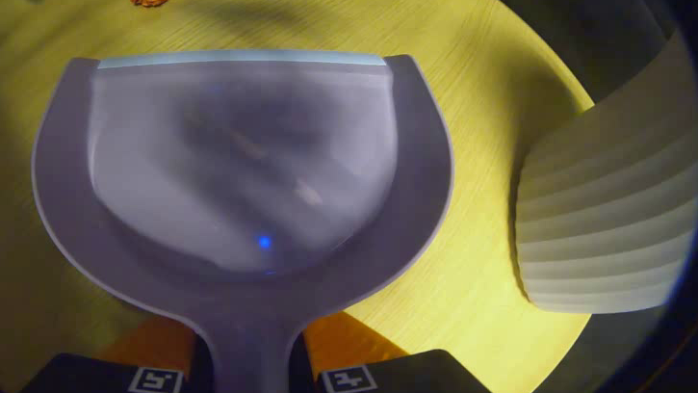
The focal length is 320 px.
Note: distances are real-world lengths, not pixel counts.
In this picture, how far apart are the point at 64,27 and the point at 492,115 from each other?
1.239 ft

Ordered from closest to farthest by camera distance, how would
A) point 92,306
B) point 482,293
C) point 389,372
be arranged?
point 389,372 → point 92,306 → point 482,293

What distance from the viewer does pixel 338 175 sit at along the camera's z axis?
0.551 feet

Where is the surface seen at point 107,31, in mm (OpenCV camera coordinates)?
(-172, -142, 145)

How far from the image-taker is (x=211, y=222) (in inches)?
5.66

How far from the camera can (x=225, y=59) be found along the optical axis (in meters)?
0.145

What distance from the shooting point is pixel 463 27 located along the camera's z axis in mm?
262

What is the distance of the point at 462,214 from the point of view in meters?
0.210

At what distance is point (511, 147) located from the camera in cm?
24.1

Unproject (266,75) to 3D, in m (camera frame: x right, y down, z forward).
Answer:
(-0.043, -0.076, 0.155)

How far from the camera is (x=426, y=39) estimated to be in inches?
9.32

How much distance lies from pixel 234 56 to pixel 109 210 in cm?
12.1

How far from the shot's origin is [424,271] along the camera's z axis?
19.2 centimetres

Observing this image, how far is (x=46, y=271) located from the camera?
0.372 ft

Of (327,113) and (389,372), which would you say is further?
(327,113)

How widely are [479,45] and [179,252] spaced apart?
12.91 inches

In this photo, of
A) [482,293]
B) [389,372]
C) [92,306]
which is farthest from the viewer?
[482,293]

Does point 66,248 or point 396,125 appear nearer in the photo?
point 66,248

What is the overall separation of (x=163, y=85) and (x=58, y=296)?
0.536 ft

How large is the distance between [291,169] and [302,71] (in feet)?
0.210

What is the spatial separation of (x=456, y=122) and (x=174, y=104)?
0.651 ft

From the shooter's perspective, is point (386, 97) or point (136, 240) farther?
point (386, 97)

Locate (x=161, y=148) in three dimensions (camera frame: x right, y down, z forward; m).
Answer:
(-0.098, -0.028, 0.139)
